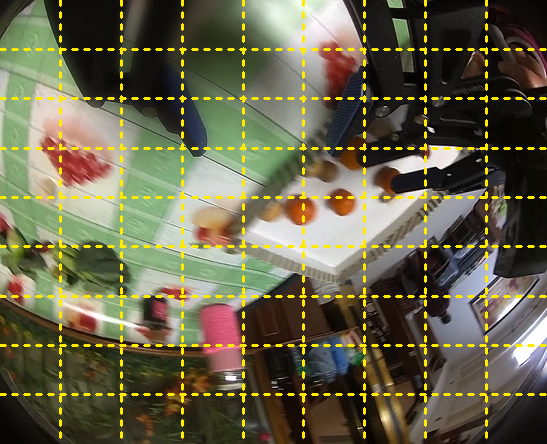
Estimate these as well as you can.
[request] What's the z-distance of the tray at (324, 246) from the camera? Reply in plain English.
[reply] The depth of the tray at (324, 246) is 31.2 cm.
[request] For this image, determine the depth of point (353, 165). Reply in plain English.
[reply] Along the camera's viewing axis, point (353, 165) is 18.5 cm out.
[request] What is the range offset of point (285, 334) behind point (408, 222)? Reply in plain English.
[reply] Along the optical axis, point (285, 334) lies beyond point (408, 222) by 94.8 cm.
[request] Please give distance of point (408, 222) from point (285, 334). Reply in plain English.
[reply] The segment joining point (408, 222) and point (285, 334) has a length of 126.1 cm.
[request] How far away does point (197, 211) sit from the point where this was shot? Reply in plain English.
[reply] The camera depth at point (197, 211) is 22.4 cm.
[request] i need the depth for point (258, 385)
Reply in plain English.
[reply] In this image, the depth of point (258, 385) is roughly 100.4 cm.
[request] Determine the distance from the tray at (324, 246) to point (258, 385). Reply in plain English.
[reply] The vector from the tray at (324, 246) to point (258, 385) has a length of 129.4 cm.
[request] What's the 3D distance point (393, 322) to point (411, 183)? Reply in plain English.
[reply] The segment joining point (393, 322) and point (411, 183) has a length of 382.0 cm.
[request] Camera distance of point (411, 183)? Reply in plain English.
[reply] From the lens, point (411, 183) is about 16.1 cm away.
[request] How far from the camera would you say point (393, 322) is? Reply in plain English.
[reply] As far as I can tell, point (393, 322) is 273.5 cm from the camera.
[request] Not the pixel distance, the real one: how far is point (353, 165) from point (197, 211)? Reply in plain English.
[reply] The straight-line distance between point (353, 165) and point (197, 211) is 16.9 cm.
